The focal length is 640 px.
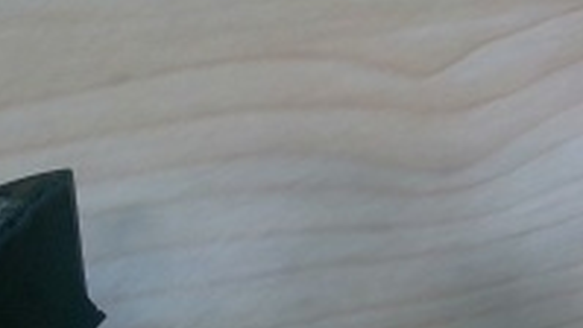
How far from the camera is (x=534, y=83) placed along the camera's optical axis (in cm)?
14.1

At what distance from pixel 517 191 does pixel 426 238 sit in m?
0.022

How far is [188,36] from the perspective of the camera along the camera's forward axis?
146mm

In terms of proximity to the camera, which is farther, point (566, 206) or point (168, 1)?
point (168, 1)

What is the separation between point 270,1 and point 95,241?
70 mm

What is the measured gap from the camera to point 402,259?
11.9 cm

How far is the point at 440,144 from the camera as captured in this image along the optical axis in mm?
132

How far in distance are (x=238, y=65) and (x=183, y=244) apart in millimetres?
44

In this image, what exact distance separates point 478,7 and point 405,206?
59 millimetres

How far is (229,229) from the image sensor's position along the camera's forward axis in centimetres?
12.2

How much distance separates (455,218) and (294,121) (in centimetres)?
3.9

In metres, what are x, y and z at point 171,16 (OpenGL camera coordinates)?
(-0.028, 0.034, -0.149)

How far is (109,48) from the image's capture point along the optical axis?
14.4cm

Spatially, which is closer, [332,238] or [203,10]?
[332,238]

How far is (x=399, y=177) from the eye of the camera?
12.8cm

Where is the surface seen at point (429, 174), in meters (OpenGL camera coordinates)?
(0.028, -0.002, -0.128)

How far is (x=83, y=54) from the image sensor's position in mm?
143

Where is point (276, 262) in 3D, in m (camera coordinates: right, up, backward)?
(-0.003, -0.018, -0.118)

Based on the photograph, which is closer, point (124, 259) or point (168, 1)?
point (124, 259)

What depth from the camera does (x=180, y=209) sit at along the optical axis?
124mm

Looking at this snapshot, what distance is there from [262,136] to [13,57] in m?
0.059
